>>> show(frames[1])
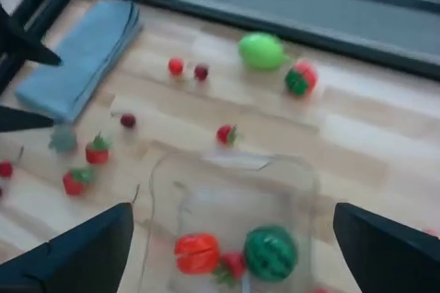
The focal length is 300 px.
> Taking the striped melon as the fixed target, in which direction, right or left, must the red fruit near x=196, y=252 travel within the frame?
right
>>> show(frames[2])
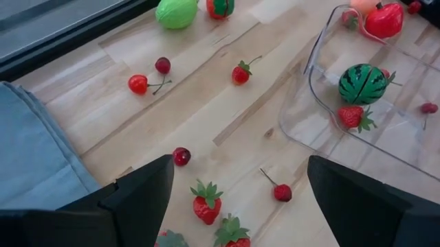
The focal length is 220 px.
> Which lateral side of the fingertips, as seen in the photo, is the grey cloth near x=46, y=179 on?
left
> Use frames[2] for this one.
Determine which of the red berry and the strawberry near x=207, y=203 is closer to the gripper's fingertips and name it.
the strawberry
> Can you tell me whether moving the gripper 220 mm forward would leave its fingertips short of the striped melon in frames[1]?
nope
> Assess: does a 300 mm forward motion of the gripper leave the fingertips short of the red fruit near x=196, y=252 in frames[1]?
nope
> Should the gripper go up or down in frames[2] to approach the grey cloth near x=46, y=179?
down
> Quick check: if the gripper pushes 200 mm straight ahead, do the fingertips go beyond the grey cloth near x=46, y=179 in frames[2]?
yep
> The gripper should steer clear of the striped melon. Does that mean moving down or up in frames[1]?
up
